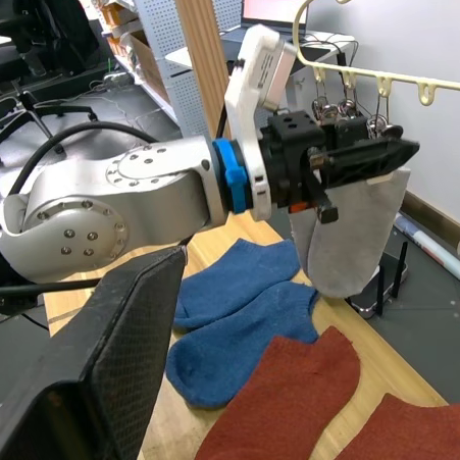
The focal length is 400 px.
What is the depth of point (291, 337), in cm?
40.2
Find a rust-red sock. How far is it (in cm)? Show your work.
Pixel: (300, 386)
Opposite edges: (247, 381), (320, 432)
Apparent size = sqrt((320 - 247)**2 + (432 - 381)**2) = 89 px
Actual size ~ 7.6 cm
Depth = focal length * actual size / apparent size = 400 * 7.6 / 89 = 34.2 cm
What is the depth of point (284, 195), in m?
0.259
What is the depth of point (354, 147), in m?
0.265
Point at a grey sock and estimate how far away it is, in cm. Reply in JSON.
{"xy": [341, 253], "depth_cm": 39.0}
